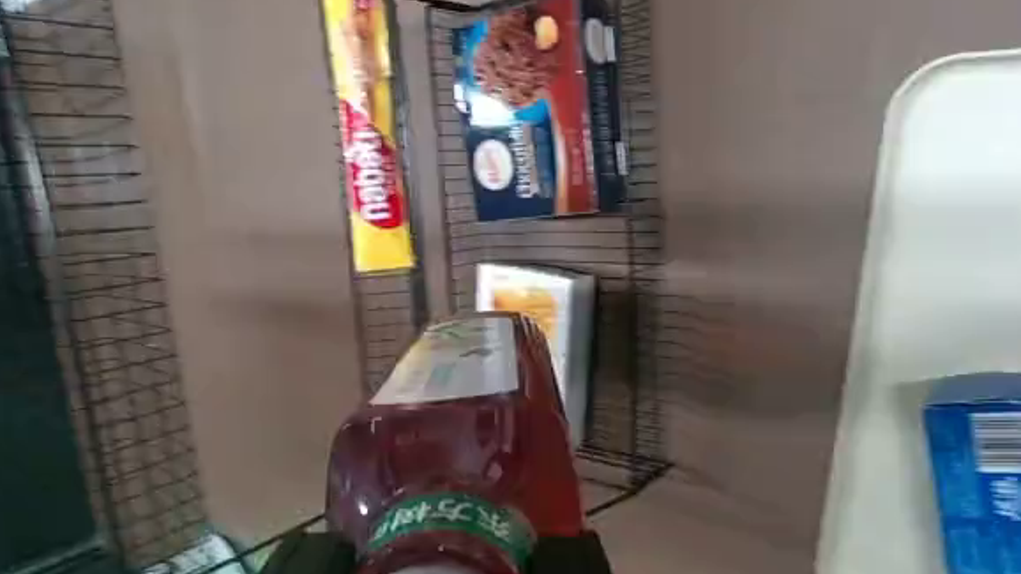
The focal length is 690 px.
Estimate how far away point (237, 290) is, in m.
0.983
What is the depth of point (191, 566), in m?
1.312
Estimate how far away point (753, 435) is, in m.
0.522
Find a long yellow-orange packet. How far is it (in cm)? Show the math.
Location: (359, 110)
Endpoints: (339, 107), (392, 101)
Size in pixels = sqrt((392 - 339)^2 + (107 - 101)^2) = 53 px
Physical size ≈ 3.2 cm
Distance = focal length * physical size / size in pixels = 690 * 3.2 / 53 = 41.7 cm
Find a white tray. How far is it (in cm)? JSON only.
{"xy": [922, 234], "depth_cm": 42.0}
